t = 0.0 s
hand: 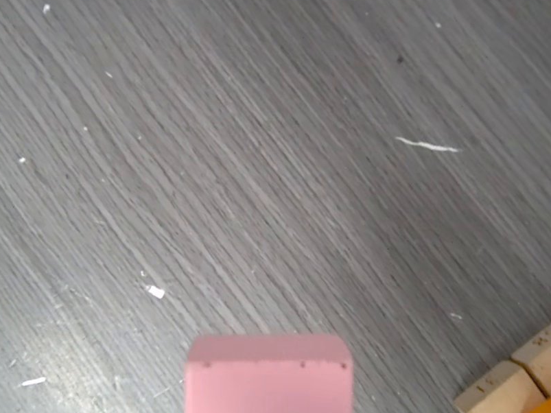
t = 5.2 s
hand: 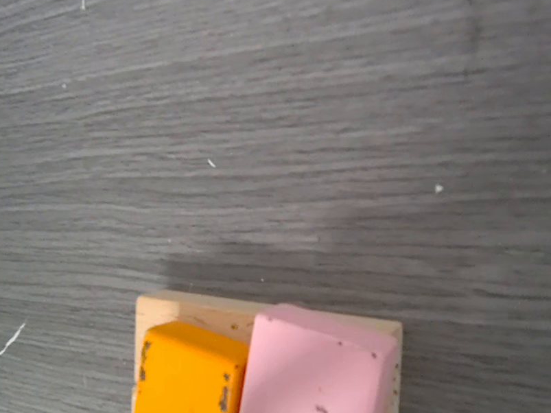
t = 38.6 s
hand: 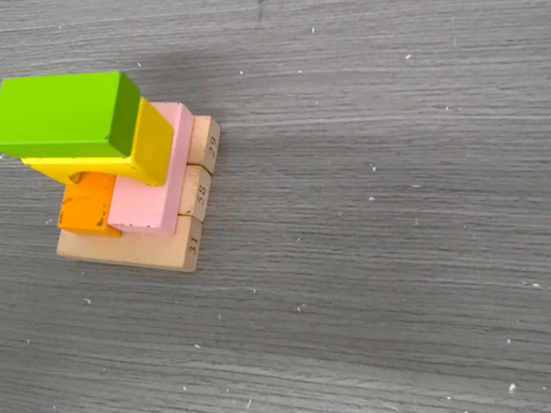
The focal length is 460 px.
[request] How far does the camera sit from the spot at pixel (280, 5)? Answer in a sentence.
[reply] Measured from the camera, the spot at pixel (280, 5) is 0.267 m away.
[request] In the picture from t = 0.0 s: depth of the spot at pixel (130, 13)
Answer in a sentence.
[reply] The estimated depth of the spot at pixel (130, 13) from the camera is 0.189 m.
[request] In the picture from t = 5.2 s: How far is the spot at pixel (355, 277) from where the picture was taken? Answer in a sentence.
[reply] In camera coordinates, the spot at pixel (355, 277) has a depth of 0.120 m.
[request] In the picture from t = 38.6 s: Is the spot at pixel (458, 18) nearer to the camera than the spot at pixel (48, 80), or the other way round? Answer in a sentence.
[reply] Looking at the spot at pixel (48, 80) and the spot at pixel (458, 18), what sits nearer the lens is the spot at pixel (48, 80).
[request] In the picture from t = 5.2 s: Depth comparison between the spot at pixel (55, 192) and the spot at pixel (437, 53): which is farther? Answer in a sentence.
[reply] Comparing the spot at pixel (55, 192) with the spot at pixel (437, 53), the object at greater depth is the spot at pixel (55, 192).
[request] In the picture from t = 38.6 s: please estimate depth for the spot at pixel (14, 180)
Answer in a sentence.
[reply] The spot at pixel (14, 180) lies at roughly 0.285 m from the camera.
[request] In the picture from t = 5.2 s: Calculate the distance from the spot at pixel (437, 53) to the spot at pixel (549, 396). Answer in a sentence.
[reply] The straight-line distance between the spot at pixel (437, 53) and the spot at pixel (549, 396) is 0.079 m.
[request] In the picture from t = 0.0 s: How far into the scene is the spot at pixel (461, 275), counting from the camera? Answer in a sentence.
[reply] Looking through the camera, the spot at pixel (461, 275) is about 0.170 m away.
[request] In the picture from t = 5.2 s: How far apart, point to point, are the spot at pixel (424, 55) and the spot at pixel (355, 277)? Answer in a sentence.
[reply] As the crow flies, the spot at pixel (424, 55) to the spot at pixel (355, 277) is 0.054 m.
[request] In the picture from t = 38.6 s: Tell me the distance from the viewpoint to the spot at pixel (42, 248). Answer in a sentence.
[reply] The spot at pixel (42, 248) has a depth from the camera of 0.265 m.
